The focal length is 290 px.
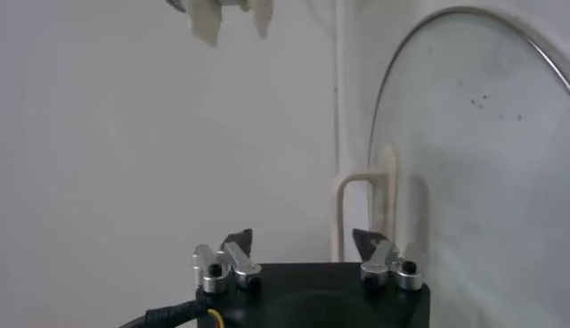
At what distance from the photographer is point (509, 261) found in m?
0.147

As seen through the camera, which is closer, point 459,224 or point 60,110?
point 459,224

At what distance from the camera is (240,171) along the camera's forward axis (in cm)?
65.0

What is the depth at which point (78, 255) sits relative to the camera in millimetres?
692

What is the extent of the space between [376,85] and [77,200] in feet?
2.253

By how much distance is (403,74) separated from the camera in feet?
0.850

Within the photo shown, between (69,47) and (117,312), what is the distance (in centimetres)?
61.6

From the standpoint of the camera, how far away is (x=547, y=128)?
0.403 feet

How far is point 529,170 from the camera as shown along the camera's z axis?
5.22 inches

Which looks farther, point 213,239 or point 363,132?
point 213,239

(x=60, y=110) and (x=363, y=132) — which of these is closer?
(x=363, y=132)

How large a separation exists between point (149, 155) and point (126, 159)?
54 mm

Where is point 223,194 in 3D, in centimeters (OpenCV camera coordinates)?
(-13.7, 5.8, 66.0)

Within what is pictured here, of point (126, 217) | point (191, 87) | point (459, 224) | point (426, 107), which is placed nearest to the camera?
point (459, 224)

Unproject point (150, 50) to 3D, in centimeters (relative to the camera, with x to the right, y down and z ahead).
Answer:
(-28.0, -24.6, 60.6)

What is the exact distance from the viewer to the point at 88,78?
61.7 centimetres

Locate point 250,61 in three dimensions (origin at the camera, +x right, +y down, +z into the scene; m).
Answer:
(-0.071, -0.223, 0.608)

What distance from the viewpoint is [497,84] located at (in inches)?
5.86

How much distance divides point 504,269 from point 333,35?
55.1cm

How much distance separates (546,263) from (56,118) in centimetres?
80.6

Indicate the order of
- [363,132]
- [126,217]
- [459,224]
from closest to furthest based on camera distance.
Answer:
[459,224], [363,132], [126,217]

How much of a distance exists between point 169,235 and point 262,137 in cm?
31.5

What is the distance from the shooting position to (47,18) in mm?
596
